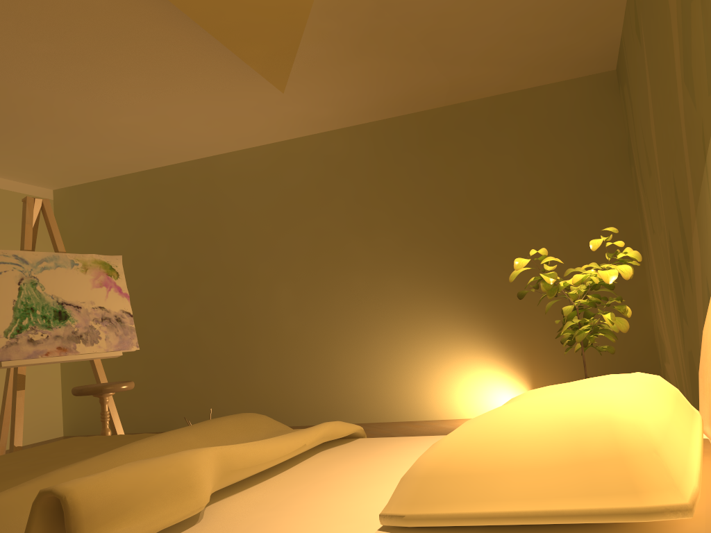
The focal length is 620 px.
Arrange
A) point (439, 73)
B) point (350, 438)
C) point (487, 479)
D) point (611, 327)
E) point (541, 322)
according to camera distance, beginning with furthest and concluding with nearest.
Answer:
point (541, 322) → point (439, 73) → point (350, 438) → point (611, 327) → point (487, 479)

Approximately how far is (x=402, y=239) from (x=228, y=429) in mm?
3196

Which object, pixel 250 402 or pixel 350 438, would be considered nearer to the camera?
pixel 350 438

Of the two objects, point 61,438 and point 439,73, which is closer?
point 439,73

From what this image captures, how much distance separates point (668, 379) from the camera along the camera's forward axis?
3.81 metres

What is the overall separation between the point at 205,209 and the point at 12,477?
405cm

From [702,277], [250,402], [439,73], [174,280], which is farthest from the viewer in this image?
[174,280]

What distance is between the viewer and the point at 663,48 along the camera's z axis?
2.56 m

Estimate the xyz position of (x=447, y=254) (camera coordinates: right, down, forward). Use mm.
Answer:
(705, -93, 4720)

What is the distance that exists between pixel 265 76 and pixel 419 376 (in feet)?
8.27

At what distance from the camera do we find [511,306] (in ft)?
14.9

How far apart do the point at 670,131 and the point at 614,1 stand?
3.86 ft

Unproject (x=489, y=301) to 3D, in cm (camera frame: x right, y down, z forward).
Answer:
(100, 26, 459)

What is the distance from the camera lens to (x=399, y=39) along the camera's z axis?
3636 mm

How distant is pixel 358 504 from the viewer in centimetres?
118

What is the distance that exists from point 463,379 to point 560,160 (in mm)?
1761

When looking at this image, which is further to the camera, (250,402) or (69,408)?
(69,408)

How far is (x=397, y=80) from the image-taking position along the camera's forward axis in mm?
4219

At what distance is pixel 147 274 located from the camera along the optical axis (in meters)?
5.66

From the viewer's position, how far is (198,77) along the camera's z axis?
3.88 metres

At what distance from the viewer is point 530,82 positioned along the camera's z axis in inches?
177

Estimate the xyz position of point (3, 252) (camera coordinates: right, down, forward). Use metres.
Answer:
(-2.21, -0.08, 3.86)

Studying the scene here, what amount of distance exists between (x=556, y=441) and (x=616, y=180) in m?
3.83
